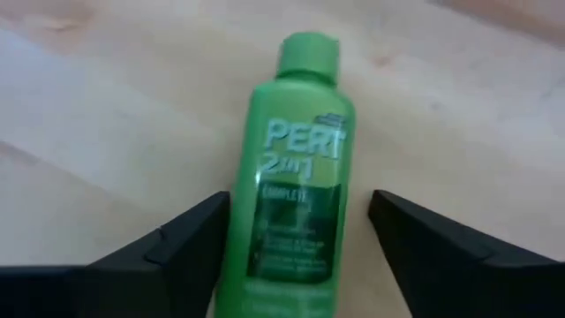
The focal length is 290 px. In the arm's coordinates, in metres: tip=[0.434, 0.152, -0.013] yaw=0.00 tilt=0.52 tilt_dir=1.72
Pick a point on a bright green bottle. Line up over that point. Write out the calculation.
Bright green bottle: at (296, 185)
Going straight down, the gripper lands at: (308, 206)
Offset right in the picture ≈ -0.004 m
Offset up in the picture ≈ 0.006 m
Picture right, in the arm's axes = (cos(yaw), sin(yaw)) = (cos(0.00), sin(0.00)) = (1.000, 0.000)
Picture up, in the arm's axes = (-sin(yaw), cos(yaw)) = (0.000, 1.000)
Move = offset right × picture right + offset up × picture up = -0.004 × (1.000, 0.000) + 0.006 × (0.000, 1.000) = (-0.004, 0.006) m
Target = tip + move = (0.434, 0.152) + (-0.004, 0.006) = (0.430, 0.158) m
Length of the move = √((-0.004)² + 0.006²) = 0.007 m
Lined up before the move (within 0.02 m)? 0.007 < 0.02, so yes
